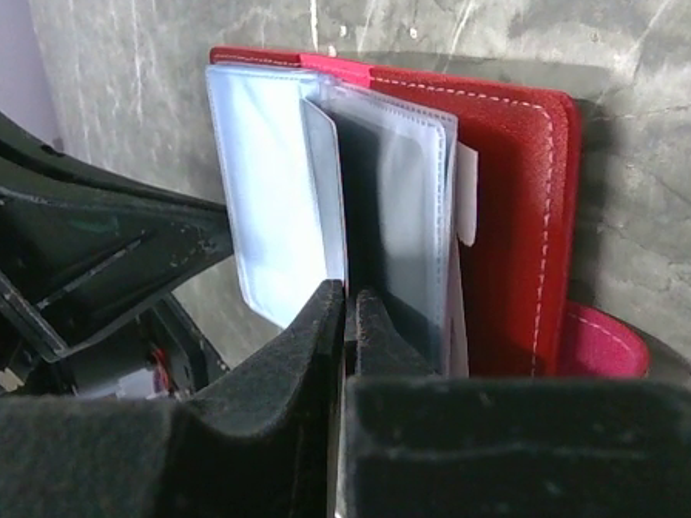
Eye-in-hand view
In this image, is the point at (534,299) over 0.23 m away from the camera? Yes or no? no
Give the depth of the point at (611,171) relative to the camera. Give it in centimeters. Looking through the camera, the point at (611,171) is about 10.3 cm away.
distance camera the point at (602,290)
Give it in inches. From the lens, the point at (602,290) is about 4.5 in away.
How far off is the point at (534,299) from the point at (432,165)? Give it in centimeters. Taking depth into account, the point at (432,165) and the point at (534,299) are 3.4 cm apart.
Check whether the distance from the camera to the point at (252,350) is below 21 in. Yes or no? yes
